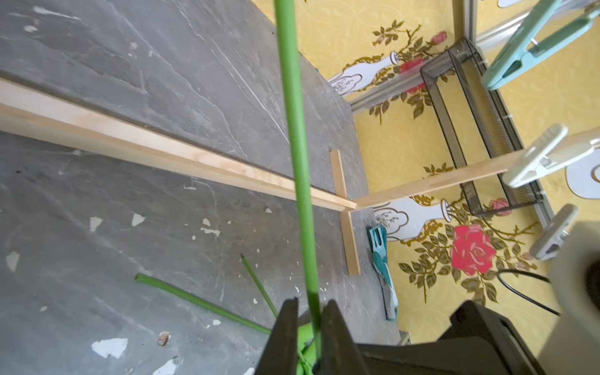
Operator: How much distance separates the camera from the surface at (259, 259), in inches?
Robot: 12.4
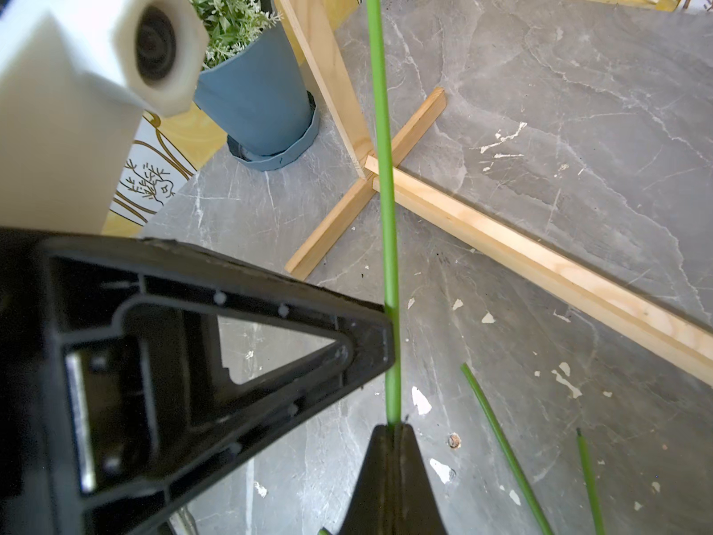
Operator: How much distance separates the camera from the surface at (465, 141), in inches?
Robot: 13.3
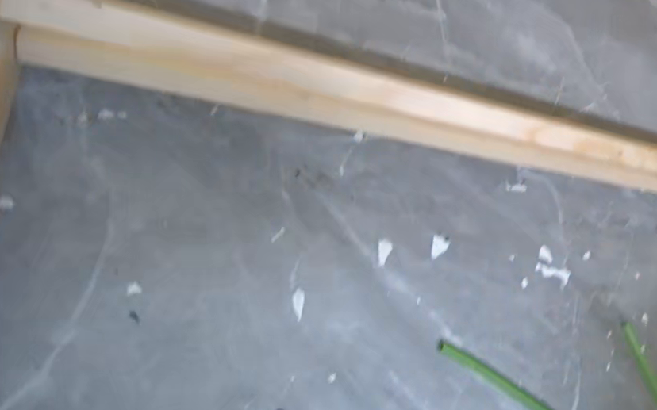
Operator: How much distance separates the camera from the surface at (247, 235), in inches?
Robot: 9.7
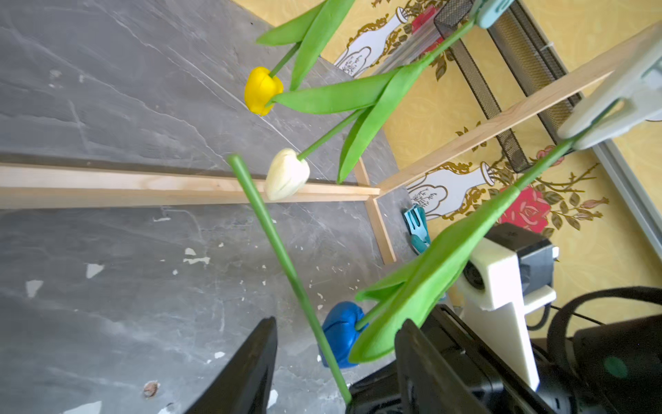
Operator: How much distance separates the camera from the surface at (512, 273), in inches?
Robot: 4.7
